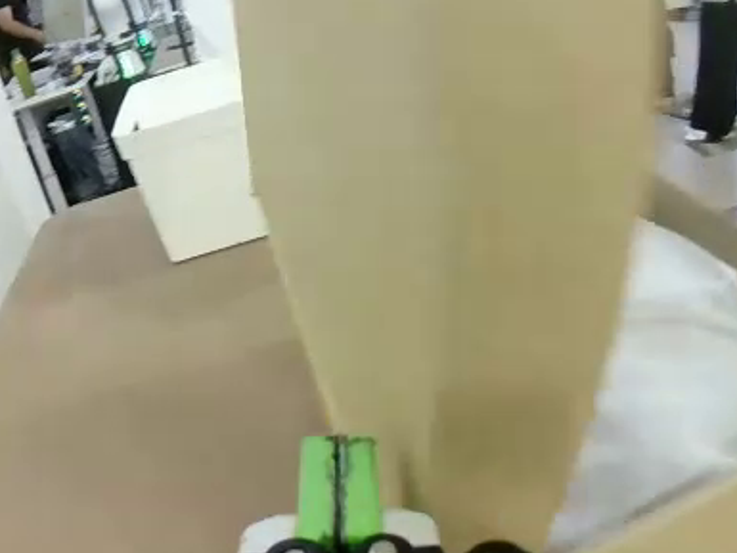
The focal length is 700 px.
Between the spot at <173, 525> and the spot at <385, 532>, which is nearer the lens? Looks like the spot at <385, 532>.
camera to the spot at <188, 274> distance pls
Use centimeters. Somewhere near 59.4 cm.
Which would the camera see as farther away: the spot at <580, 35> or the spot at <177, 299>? The spot at <177, 299> lies farther out.
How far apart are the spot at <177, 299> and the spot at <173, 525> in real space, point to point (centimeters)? Estimated: 24.9 cm.
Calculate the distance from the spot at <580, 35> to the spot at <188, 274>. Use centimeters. Roughly 53.6 cm in a straight line.
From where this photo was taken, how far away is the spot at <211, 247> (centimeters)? It's 61.8 cm away.
